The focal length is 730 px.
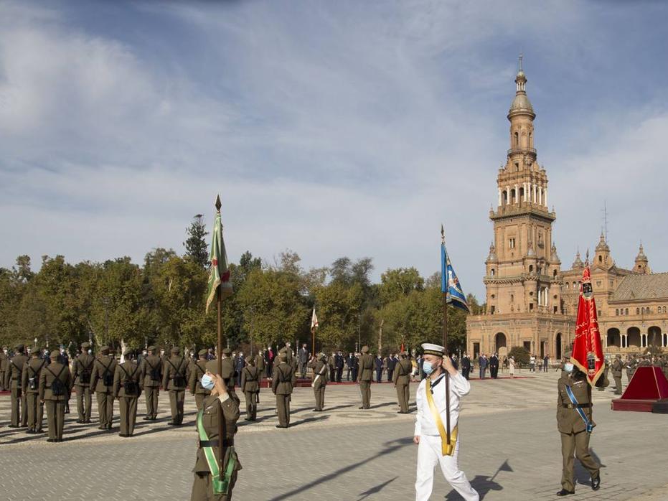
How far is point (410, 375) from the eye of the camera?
23828 mm

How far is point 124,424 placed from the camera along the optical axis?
16896 millimetres

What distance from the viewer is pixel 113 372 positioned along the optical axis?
1782 centimetres

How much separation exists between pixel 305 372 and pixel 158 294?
3141 centimetres

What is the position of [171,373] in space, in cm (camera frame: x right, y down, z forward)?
(-423, 321, 1934)

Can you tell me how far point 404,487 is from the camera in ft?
35.8

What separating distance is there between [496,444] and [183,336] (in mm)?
56966

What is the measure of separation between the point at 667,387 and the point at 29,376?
19.6 m

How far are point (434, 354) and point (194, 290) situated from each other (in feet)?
218

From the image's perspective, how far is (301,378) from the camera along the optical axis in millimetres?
38358

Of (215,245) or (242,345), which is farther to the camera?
(242,345)

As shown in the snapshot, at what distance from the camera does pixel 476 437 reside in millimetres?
16675

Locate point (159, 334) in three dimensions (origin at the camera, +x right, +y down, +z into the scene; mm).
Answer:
(-17330, 8415, 74060)

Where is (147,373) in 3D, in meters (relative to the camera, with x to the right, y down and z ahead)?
(-4.97, 3.29, 19.87)

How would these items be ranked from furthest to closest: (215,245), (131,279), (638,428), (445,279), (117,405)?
(131,279), (117,405), (638,428), (445,279), (215,245)

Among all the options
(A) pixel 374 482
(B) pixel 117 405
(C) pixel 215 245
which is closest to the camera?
(C) pixel 215 245

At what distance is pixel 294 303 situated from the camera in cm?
7978

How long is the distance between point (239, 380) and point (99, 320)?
35099 millimetres

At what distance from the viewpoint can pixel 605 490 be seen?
1048cm

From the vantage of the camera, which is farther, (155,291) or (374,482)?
(155,291)

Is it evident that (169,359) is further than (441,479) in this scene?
Yes

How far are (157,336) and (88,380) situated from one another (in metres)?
58.1

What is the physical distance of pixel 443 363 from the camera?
29.1 ft
